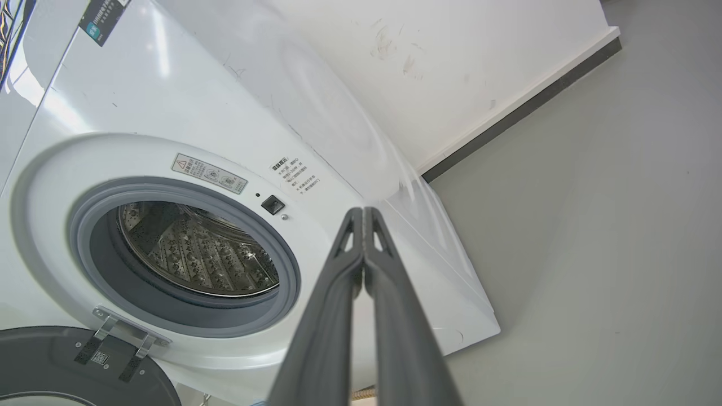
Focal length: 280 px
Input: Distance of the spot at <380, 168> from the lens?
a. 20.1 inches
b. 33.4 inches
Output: a
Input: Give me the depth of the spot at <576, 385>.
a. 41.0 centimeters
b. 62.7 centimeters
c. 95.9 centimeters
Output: a
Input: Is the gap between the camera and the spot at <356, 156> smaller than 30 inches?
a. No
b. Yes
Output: b
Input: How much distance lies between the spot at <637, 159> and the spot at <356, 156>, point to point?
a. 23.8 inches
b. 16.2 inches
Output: a
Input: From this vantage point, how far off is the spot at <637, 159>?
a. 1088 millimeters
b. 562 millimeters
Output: b
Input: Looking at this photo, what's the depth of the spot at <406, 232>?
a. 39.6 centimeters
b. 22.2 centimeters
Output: a
